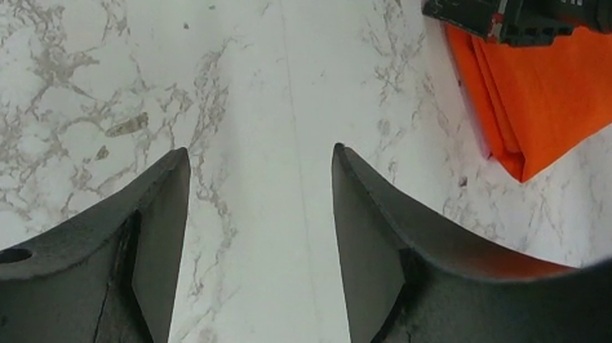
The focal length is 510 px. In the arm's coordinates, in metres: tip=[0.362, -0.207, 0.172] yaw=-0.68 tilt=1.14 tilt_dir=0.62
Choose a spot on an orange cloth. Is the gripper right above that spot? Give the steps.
Orange cloth: at (542, 99)
Going straight down, the gripper lands at: (124, 179)
Offset right in the picture ≈ 0.311 m
Offset up in the picture ≈ 0.062 m
Picture right, in the arm's axes = (cos(yaw), sin(yaw)) = (cos(-0.68), sin(-0.68)) = (0.778, -0.629)
Picture up, in the arm's axes = (-sin(yaw), cos(yaw)) = (0.629, 0.778)
Move = offset right × picture right + offset up × picture up = 0.311 × (0.778, -0.629) + 0.062 × (0.629, 0.778) = (0.281, -0.147) m
Target = tip + move = (0.362, -0.207) + (0.281, -0.147) = (0.643, -0.354) m
Distance to move = √(0.281² + (-0.147)²) = 0.317 m
Lined up (within 0.02 m)? 0.317 ≥ 0.02, so no
